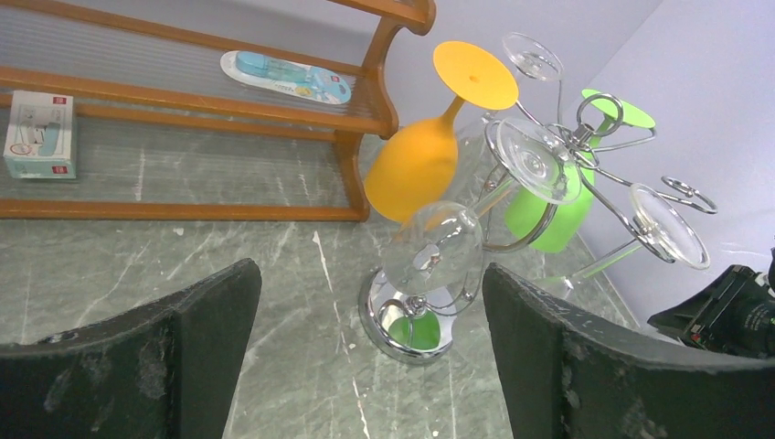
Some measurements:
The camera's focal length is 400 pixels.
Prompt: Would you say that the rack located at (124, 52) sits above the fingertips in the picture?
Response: Yes.

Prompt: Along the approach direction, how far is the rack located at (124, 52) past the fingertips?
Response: About 13.0 in, forward only.

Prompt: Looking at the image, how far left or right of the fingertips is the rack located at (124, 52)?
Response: From here, 11.2 in left.

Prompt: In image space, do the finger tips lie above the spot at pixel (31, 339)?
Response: Yes.

